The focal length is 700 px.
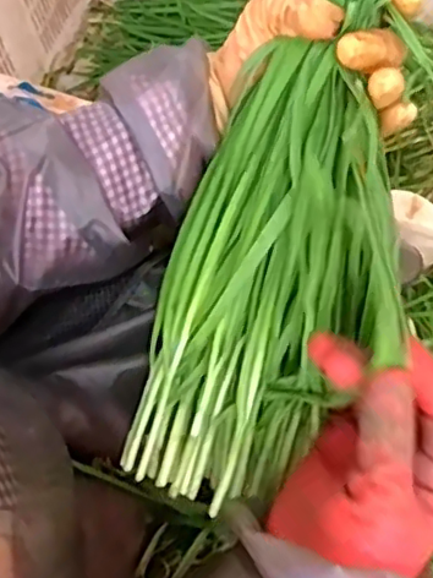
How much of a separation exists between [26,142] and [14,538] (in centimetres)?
21.0

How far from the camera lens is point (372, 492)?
0.30 meters

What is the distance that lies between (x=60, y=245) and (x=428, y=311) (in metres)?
0.44

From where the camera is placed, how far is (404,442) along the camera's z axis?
303 millimetres

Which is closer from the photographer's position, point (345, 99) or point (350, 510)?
point (350, 510)

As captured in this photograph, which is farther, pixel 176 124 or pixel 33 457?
pixel 176 124

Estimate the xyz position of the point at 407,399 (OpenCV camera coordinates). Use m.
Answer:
(0.081, 0.046, 0.303)

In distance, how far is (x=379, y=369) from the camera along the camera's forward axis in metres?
0.31

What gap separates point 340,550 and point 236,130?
0.22 metres

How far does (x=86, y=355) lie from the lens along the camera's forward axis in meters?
0.45

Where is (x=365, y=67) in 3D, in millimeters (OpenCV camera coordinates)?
(78, -116, 361)

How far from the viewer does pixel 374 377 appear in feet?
1.02

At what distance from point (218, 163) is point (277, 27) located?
8.3 centimetres

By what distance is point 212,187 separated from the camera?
0.39 m

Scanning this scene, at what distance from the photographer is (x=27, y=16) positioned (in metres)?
0.96

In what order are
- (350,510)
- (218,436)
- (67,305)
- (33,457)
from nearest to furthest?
(350,510), (33,457), (218,436), (67,305)

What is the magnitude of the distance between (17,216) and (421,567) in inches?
10.25

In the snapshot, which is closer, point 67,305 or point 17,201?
point 17,201

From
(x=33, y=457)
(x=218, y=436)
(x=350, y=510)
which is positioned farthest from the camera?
(x=218, y=436)

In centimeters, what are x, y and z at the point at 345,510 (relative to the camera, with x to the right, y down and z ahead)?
(5.4, 9.2, 30.5)

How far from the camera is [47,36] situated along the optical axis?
102.4cm

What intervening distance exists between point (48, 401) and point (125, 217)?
0.13 m

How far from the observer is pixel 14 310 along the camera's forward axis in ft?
1.35
